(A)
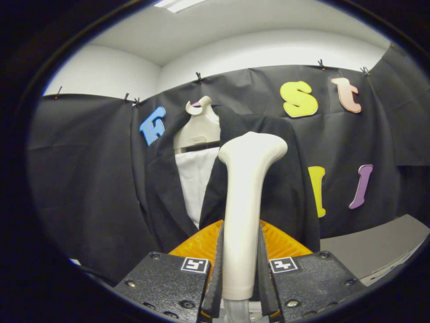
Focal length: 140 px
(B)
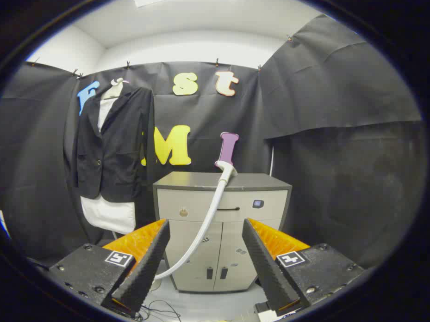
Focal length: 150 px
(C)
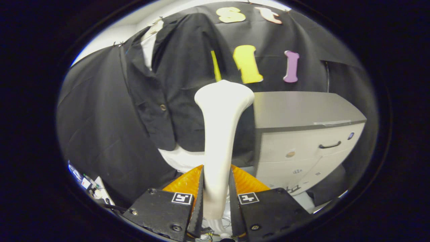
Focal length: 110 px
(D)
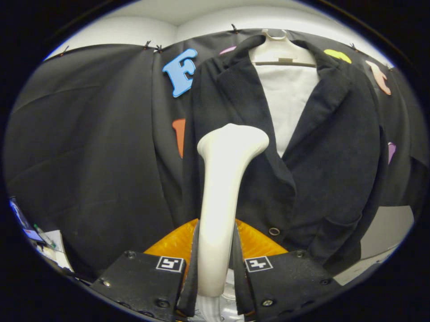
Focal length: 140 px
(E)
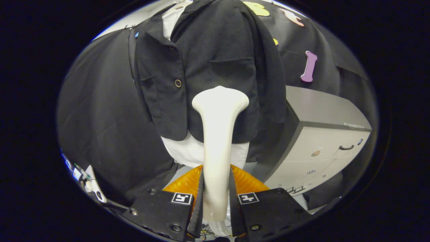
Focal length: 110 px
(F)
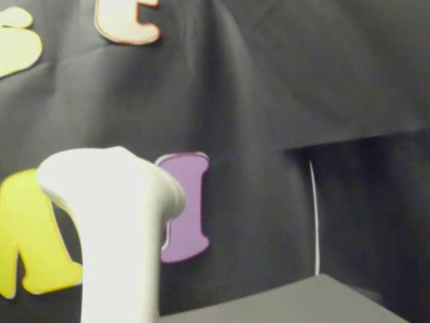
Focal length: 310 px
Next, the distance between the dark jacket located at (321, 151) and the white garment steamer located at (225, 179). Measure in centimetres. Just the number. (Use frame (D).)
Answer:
17.3
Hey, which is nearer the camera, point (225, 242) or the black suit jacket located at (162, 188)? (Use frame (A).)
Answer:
point (225, 242)
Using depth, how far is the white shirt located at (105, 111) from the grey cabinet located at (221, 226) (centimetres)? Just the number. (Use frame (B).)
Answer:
80.2
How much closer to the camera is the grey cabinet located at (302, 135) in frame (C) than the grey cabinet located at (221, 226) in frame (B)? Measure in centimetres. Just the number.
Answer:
32.2
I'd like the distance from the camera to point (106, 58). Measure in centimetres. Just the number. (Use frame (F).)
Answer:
67.3
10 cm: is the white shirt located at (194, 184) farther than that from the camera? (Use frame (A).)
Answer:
Yes.
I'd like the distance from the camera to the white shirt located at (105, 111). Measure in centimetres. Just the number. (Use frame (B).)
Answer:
53.2
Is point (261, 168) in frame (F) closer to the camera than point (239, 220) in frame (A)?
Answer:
No.
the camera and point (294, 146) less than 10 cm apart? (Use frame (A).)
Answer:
No.
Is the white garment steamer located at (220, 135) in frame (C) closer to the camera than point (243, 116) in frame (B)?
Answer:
Yes.
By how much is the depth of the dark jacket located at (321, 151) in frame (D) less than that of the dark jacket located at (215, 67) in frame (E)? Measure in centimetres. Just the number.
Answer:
4.1
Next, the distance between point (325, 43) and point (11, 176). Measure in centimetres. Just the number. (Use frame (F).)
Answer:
72.3
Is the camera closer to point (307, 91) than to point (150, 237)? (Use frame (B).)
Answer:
No.
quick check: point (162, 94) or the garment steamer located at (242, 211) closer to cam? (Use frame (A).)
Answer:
garment steamer located at (242, 211)
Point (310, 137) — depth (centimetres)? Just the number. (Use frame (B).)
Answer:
64.2
